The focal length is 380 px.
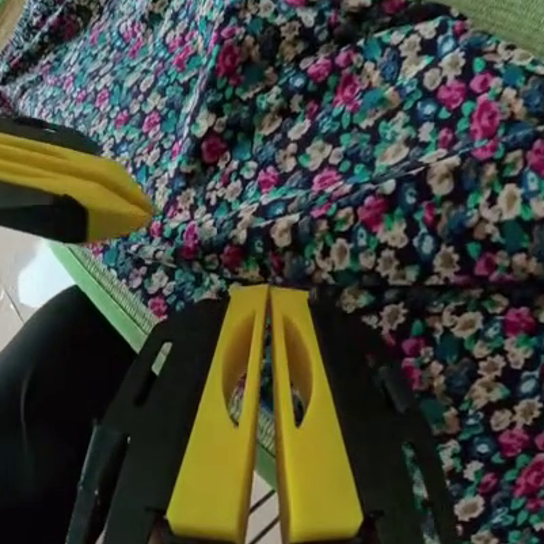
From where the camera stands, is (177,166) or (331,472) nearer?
(331,472)

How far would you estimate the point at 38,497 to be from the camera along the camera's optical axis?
205 mm

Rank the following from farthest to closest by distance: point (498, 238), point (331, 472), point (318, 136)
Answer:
1. point (318, 136)
2. point (498, 238)
3. point (331, 472)

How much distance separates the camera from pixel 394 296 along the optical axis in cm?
17.6

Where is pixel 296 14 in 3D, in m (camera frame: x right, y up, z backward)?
(0.014, 0.143, -0.189)

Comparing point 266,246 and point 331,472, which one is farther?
point 266,246

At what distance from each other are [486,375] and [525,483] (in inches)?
2.23

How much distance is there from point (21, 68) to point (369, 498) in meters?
0.490

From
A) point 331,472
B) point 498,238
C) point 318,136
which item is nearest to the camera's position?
point 331,472

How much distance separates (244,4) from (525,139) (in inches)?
6.54

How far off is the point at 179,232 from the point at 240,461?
170mm

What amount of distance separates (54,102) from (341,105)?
276 mm

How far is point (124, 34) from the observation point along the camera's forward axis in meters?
0.286

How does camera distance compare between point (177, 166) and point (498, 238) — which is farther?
point (177, 166)

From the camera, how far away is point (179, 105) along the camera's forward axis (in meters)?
0.244

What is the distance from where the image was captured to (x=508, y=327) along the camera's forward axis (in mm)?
153

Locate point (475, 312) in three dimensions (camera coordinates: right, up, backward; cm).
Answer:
(9.2, -1.7, -16.0)

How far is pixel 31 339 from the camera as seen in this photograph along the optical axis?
267mm

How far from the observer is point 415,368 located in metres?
0.167

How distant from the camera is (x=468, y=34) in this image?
0.500ft

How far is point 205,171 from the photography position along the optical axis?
8.82 inches

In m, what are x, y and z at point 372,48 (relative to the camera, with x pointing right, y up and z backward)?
(0.053, 0.118, -0.182)

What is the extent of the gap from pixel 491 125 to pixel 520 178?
34 mm
